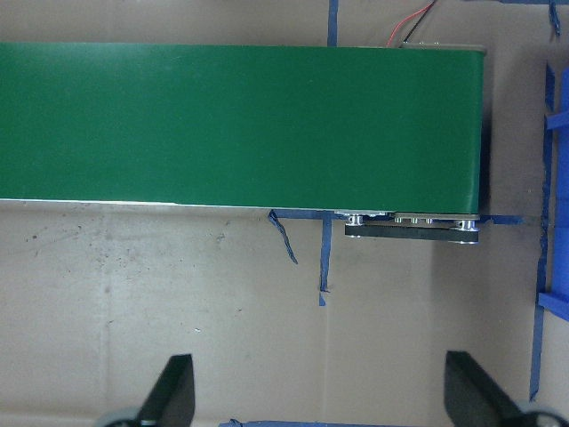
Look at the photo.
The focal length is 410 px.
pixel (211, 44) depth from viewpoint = 456 mm
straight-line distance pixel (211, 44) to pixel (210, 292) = 276 mm
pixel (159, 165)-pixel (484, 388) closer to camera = pixel (484, 388)
